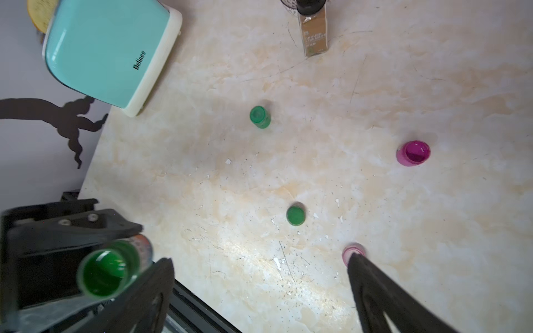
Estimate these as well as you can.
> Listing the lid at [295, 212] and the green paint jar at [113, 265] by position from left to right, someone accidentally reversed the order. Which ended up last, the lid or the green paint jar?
the green paint jar
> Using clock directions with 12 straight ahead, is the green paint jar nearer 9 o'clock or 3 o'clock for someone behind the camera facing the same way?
9 o'clock
